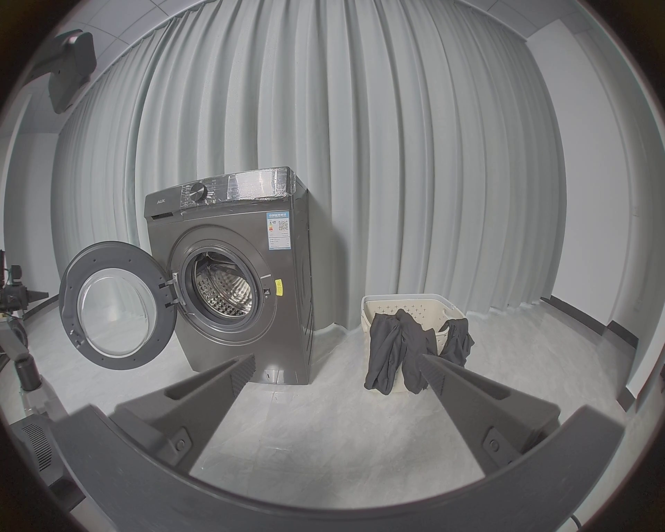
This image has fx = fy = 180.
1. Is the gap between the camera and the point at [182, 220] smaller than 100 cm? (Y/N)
Y
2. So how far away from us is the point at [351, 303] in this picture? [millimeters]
1036 mm
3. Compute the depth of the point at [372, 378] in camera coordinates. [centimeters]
52.8 cm
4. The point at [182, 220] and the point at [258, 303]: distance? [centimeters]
39.0 cm
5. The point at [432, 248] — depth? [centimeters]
102.1 cm
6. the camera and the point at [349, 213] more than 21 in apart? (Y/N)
Y
